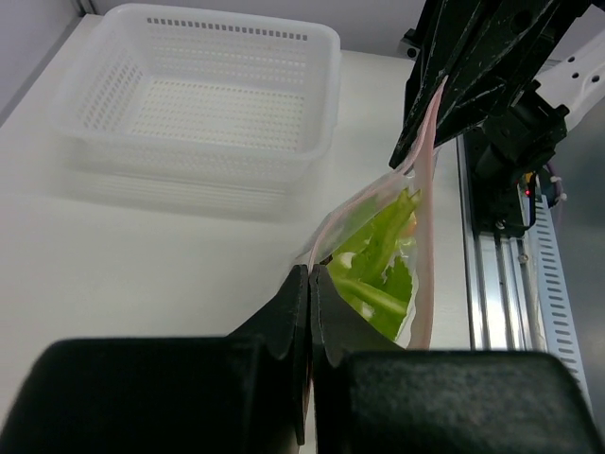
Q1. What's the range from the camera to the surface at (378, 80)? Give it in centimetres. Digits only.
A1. 65.6

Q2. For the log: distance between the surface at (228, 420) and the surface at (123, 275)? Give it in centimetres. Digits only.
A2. 48.3

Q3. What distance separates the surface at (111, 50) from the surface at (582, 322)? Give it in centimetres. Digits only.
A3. 74.5

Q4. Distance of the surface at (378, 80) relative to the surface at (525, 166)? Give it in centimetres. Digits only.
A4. 30.7

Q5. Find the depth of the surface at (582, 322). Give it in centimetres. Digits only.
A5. 46.1

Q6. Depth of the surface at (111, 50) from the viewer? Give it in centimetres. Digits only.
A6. 53.7

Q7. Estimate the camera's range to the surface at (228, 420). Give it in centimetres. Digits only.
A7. 3.0

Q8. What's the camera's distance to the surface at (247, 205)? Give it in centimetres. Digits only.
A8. 51.5

